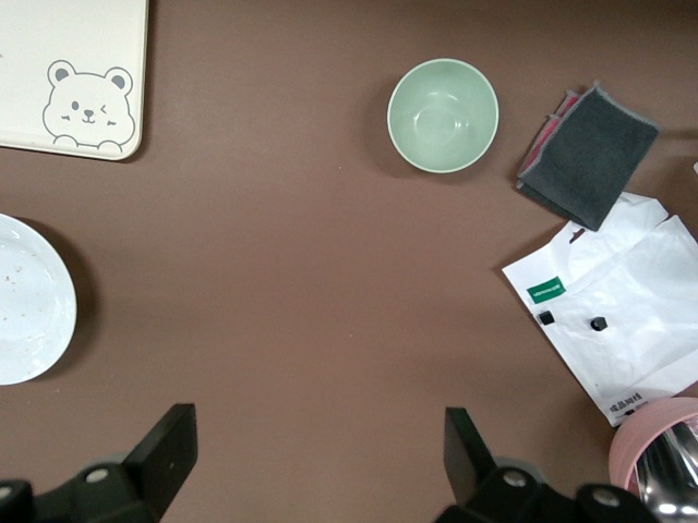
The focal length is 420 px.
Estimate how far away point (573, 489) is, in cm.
57.3
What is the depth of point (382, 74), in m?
0.504
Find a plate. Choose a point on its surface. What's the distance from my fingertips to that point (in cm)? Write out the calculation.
Where the fingertips would meet: pixel (324, 416), depth ≈ 16.4 cm
Plate: pixel (37, 291), depth ≈ 54.7 cm
Forward = object depth - fingertip depth = 54.7 - 16.4 = 38.3 cm
Right of the fingertips ≈ -40.0 cm
Down from the fingertips ≈ -2.3 cm
Total distance = √(forward² + right² + down²) = √(38.3² + (-40.0)² + (-2.3)²) = 55.4 cm
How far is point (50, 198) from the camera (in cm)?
53.7
